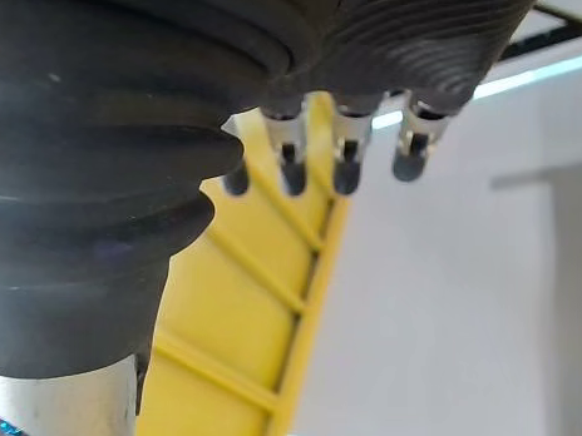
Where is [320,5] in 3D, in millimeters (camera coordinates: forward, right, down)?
(62, 5, -33)

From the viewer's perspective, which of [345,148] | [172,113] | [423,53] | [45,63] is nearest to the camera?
[45,63]

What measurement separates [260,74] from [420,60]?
38mm

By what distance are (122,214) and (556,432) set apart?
903mm

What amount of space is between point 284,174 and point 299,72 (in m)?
0.084

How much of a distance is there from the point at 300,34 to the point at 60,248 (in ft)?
0.161

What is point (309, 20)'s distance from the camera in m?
0.063

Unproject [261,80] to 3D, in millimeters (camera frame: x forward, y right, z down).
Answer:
(69, -5, -24)

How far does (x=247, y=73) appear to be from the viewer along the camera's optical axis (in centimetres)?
6.4

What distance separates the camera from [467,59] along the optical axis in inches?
3.29

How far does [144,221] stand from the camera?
2.44 inches

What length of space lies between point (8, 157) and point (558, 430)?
0.923 metres

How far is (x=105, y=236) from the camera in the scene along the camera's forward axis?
0.185 ft

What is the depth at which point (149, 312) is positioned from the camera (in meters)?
0.072

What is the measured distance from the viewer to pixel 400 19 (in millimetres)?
72

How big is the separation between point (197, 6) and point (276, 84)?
42mm

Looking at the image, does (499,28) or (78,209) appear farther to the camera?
(499,28)

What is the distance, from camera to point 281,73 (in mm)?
72

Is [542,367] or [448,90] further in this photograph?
[542,367]

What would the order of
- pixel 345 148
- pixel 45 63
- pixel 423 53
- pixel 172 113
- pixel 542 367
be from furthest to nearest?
pixel 542 367 > pixel 345 148 > pixel 423 53 > pixel 172 113 > pixel 45 63

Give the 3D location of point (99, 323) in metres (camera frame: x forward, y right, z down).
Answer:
(0.063, -0.032, 0.018)

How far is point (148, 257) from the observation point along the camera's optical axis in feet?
0.208
